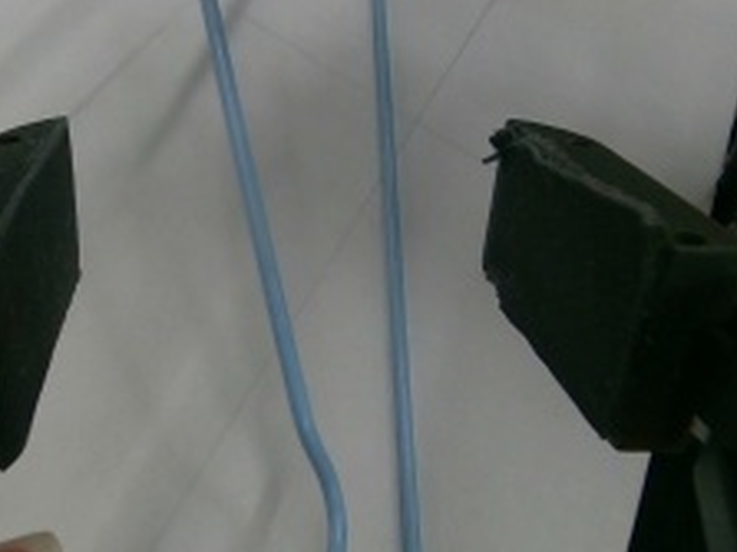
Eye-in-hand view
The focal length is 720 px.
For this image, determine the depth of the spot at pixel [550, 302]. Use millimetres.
104
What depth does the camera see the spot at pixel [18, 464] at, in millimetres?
164
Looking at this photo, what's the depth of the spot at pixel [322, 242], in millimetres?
222
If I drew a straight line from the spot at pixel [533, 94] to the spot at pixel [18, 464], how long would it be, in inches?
8.6
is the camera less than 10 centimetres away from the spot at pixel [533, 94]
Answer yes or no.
No.
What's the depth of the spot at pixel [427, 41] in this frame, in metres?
0.276
